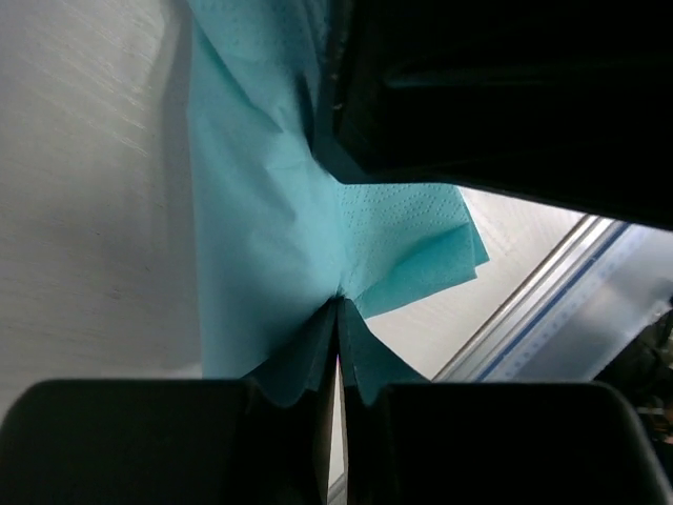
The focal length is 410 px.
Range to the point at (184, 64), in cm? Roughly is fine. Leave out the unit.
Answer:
8
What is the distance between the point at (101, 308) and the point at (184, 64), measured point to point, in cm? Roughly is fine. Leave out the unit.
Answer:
6
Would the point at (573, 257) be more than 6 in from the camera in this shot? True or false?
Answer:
true
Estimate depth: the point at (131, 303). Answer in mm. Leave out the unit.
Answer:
100
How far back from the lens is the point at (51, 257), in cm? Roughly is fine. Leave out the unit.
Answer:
8
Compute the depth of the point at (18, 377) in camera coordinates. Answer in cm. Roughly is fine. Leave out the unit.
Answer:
9
